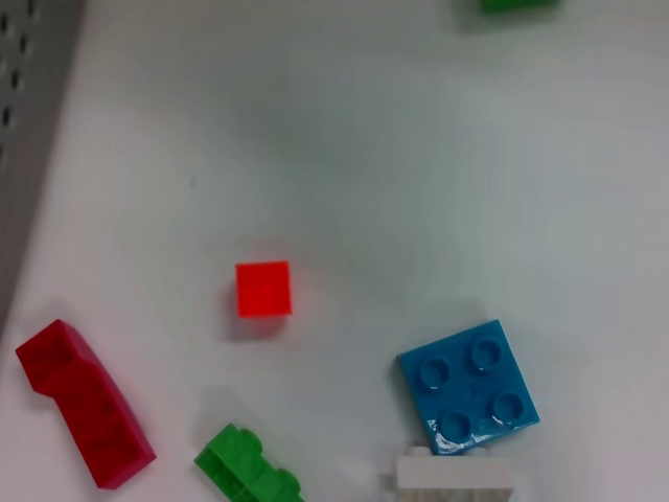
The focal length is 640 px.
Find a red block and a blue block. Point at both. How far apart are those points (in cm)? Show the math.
Red block: pixel (64, 370), depth ≈ 18.5 cm
Blue block: pixel (473, 400), depth ≈ 18.8 cm
Offset in the image plane ≈ 11.9 cm
Depth offset = 18.8 − 18.5 = 0.3 cm
Total distance = √(offset in the image plane² + depth offset²) = √(11.9² + 0.3²) = 11.9 cm
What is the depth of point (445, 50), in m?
0.212
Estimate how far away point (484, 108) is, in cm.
20.9
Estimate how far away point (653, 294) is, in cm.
19.9
